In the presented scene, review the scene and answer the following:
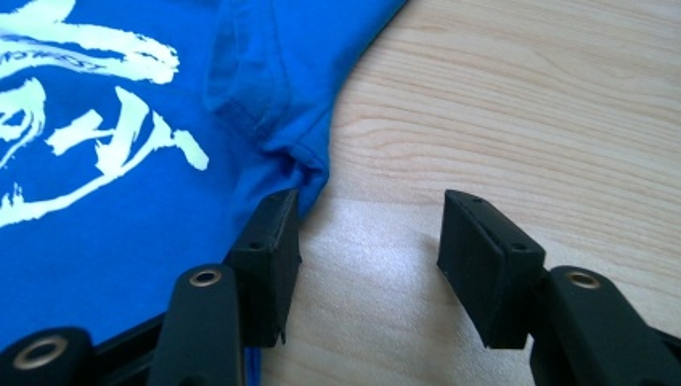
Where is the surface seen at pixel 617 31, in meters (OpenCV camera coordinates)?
(0.133, -0.077, 0.166)

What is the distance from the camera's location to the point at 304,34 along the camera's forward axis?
149mm

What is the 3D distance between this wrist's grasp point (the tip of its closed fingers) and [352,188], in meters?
0.013

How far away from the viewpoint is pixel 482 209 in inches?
3.22

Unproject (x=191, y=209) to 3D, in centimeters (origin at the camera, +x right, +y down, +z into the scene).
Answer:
(-5.0, 0.6, 11.7)

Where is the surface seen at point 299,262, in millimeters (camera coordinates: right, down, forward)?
(-12, 22, 108)

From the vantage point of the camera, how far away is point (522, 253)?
6.4cm

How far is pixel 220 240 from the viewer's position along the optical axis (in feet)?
0.313

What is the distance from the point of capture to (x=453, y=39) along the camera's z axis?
0.542ft

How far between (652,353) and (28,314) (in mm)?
142

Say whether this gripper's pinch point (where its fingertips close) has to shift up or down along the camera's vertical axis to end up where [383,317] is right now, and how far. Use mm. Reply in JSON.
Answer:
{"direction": "down", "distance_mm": 29}

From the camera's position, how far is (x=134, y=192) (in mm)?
122

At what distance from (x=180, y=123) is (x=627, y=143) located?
16.7cm

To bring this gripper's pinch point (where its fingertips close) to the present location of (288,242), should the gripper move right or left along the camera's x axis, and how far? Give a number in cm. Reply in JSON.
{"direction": "left", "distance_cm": 2.1}

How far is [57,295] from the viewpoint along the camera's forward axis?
0.348ft

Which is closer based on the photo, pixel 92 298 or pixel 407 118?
pixel 92 298

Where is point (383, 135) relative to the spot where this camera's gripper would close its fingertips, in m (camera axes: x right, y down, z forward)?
(0.008, -0.028, 0.022)

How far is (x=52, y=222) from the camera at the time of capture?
117mm

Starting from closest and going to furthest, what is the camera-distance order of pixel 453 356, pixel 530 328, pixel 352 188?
pixel 530 328 < pixel 453 356 < pixel 352 188

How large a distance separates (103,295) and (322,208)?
72 mm

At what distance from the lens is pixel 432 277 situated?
10.5 cm

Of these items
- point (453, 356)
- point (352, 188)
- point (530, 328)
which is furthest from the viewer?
point (352, 188)

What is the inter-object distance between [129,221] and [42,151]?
0.164 feet

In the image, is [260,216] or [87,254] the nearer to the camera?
[260,216]

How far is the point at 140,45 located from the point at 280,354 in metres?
0.154
